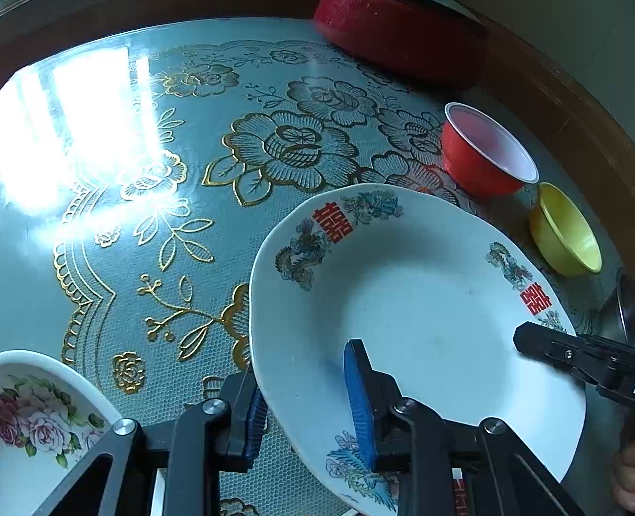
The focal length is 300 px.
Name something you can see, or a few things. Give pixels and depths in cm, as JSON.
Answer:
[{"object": "table", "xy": [65, 231], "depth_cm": 15.5}]

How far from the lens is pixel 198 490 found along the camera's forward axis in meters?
0.044

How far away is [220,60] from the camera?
0.318 m

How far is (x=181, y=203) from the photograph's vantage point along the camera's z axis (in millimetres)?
188

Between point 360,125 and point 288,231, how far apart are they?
20.5 centimetres

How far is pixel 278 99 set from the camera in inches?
11.15

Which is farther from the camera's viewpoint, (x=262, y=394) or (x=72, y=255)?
(x=72, y=255)

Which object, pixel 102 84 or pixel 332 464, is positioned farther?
pixel 102 84

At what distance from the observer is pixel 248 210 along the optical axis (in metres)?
0.198

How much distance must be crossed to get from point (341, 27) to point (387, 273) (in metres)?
0.423

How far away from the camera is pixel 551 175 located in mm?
394

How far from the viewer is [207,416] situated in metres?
0.069

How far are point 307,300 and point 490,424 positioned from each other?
0.090 metres

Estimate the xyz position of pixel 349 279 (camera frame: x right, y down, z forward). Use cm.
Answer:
(1.6, 1.1, 15.2)

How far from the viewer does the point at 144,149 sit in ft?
0.682

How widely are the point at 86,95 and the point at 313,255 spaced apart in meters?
0.348

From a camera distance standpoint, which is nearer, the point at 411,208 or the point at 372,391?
the point at 372,391

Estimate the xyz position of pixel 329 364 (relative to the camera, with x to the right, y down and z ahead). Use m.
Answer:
(0.005, 0.044, 0.118)
